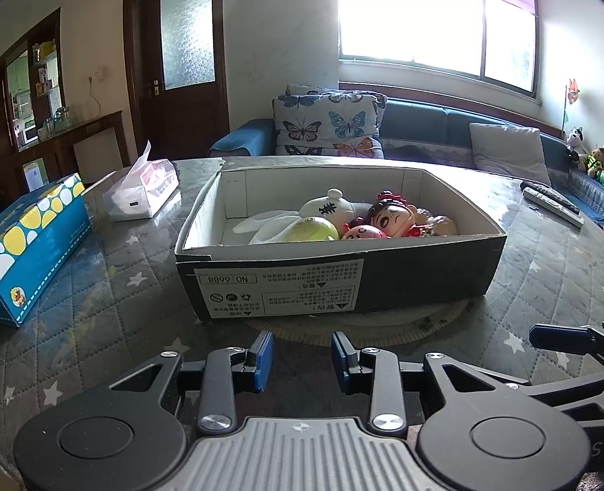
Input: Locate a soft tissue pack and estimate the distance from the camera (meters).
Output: (141, 190), 0.374m
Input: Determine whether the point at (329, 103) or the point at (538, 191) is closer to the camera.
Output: The point at (538, 191).
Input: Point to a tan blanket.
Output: Can't see any tan blanket.
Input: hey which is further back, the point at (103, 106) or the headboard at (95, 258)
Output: Headboard not found.
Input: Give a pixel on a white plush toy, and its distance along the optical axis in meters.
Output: (332, 208), 0.302m
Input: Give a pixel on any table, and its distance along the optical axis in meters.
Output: (539, 265), 0.292m
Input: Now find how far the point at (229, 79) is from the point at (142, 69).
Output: Approx. 0.852m.
